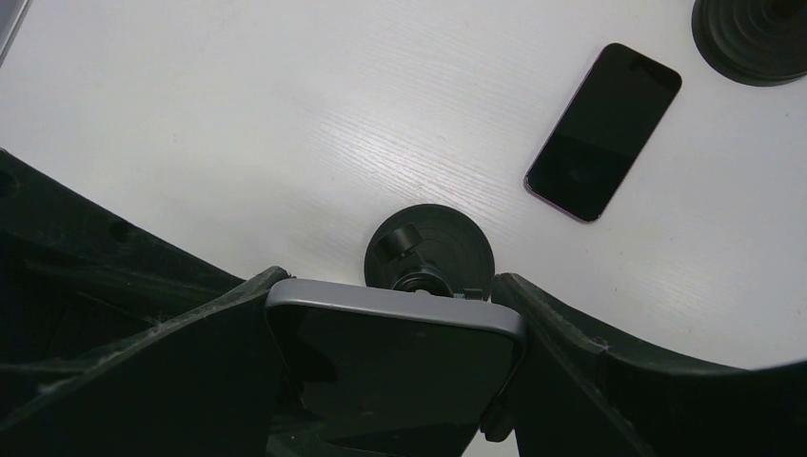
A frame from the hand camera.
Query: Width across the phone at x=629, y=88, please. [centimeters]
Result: 6.9
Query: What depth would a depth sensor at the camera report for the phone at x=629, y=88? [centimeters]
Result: 34.4
